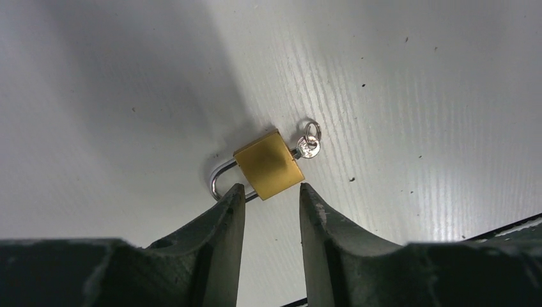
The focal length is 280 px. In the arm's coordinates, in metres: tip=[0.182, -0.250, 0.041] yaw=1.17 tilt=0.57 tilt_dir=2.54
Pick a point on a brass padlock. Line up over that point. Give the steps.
Brass padlock: pixel (264, 159)
Where the gripper would land: (267, 174)
Gap right in the image ≈ -0.002 m
Gap up in the image ≈ 0.009 m
Image right, in the arm's axes = (cos(yaw), sin(yaw)) = (cos(1.17), sin(1.17)) = (0.390, 0.921)
Image up, in the arm's axes = (-sin(yaw), cos(yaw)) = (-0.921, 0.390)
Move = gap right × image right + gap up × image up = -0.002 × (0.390, 0.921) + 0.009 × (-0.921, 0.390) = (-0.009, 0.002) m
Target = tip + move = (0.182, -0.250) + (-0.009, 0.002) = (0.173, -0.248) m
Length of the move = √((-0.009)² + 0.002²) = 0.009 m
Lined up to begin with (within 0.02 m)? 0.009 < 0.02, so yes
